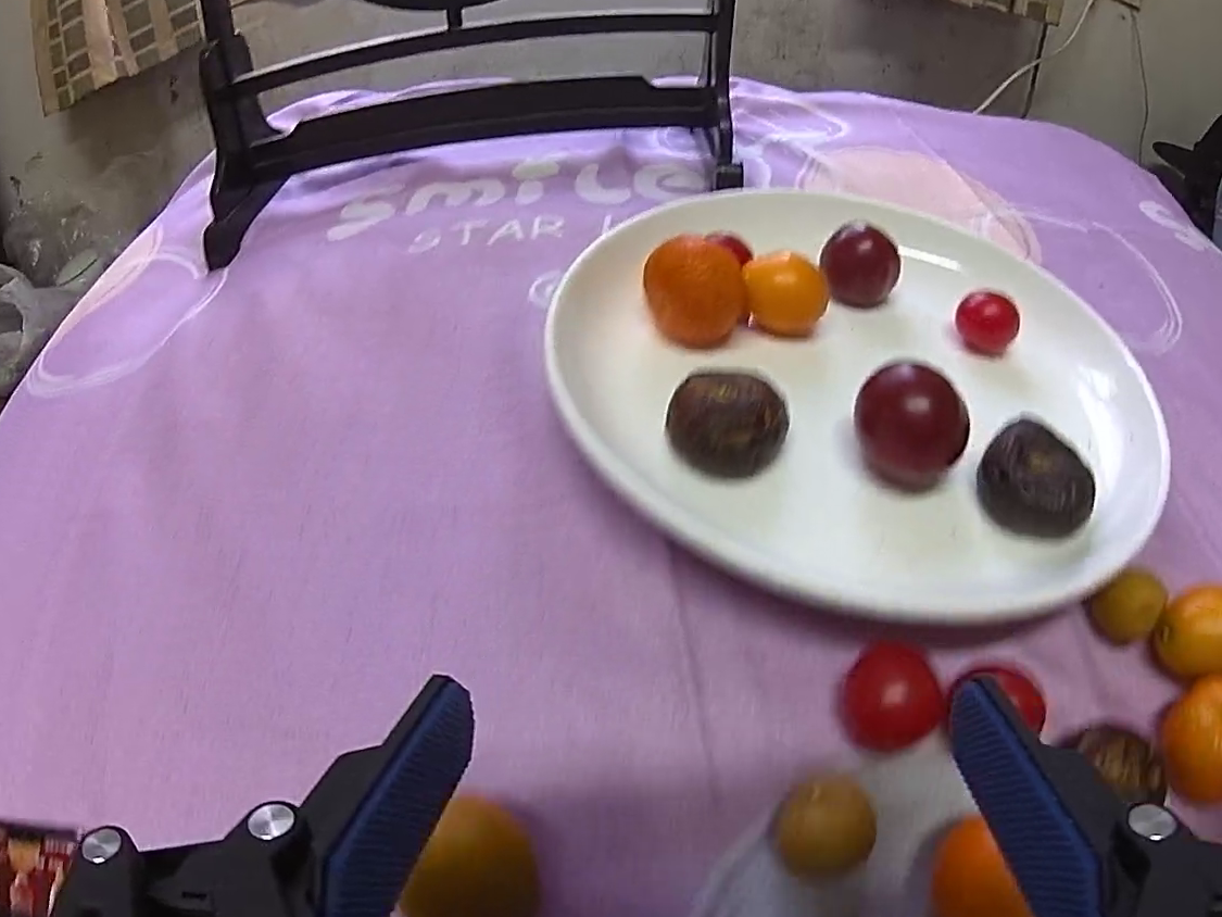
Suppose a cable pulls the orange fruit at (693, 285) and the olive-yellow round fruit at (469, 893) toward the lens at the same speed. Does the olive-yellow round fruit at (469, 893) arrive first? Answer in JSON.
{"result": "yes"}

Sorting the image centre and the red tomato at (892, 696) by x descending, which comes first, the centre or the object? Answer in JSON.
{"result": "the object"}

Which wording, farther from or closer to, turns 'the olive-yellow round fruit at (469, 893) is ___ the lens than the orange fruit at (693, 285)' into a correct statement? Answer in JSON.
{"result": "closer to"}

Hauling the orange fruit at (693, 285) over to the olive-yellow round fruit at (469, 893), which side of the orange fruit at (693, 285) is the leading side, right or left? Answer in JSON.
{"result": "left"}

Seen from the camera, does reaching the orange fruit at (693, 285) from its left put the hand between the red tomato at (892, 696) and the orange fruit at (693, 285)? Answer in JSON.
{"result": "no"}

